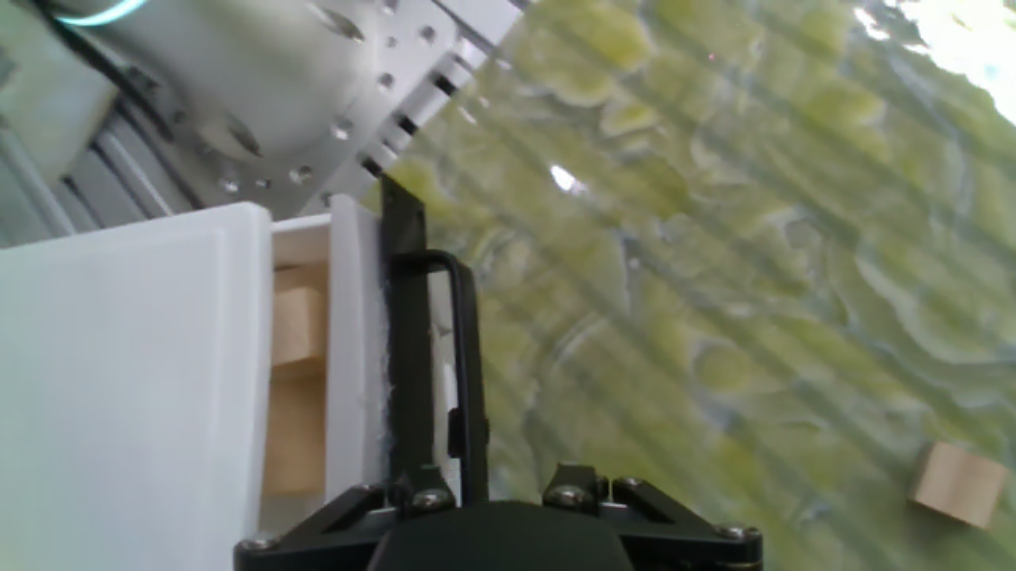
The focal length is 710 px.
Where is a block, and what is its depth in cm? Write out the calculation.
Pixel: (961, 481)
Endpoints: (947, 515), (971, 454)
Apparent span = √((971 - 947)² + (515 - 454)²) = 66 px
Actual span ≈ 3.0 cm
Distance from the camera = focal length × actual span / apparent span = 710 × 3.0 / 66 = 32.3 cm
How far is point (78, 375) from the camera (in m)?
0.292
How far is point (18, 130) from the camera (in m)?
0.673
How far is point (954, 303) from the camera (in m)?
0.373
